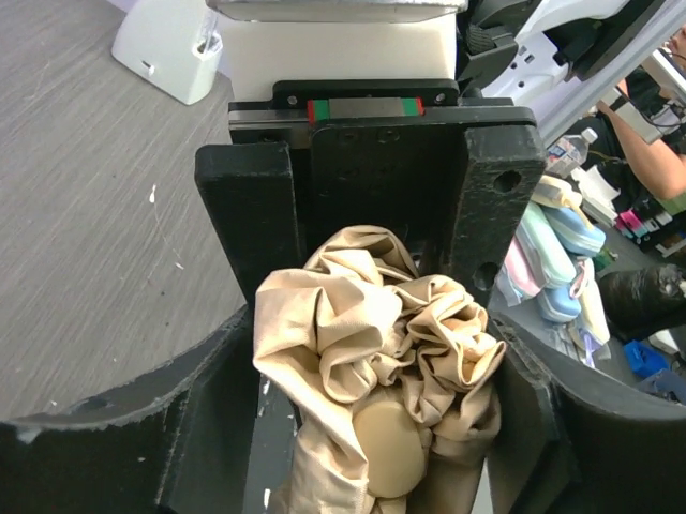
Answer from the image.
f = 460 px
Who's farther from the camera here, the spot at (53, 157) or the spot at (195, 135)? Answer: The spot at (195, 135).
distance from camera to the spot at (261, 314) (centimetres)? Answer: 9.4 centimeters.
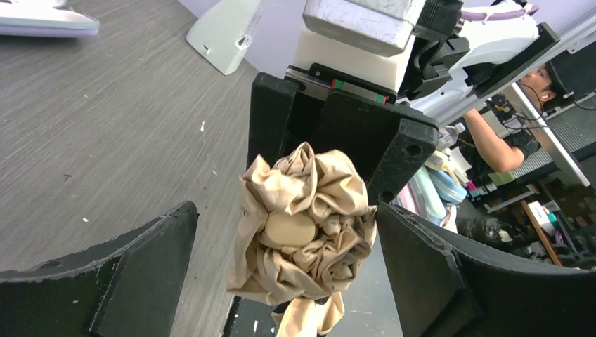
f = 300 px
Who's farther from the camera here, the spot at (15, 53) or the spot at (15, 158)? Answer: The spot at (15, 53).
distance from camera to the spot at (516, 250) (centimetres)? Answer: 283.7 centimeters.
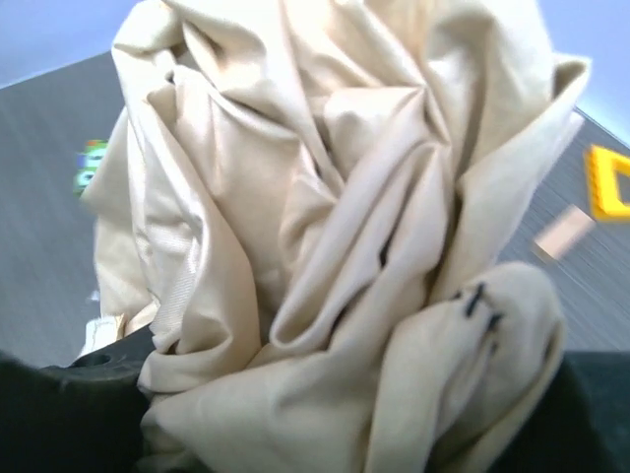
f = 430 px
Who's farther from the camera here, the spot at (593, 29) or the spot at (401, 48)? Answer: The spot at (593, 29).
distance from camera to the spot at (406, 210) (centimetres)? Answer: 7.2 centimeters.
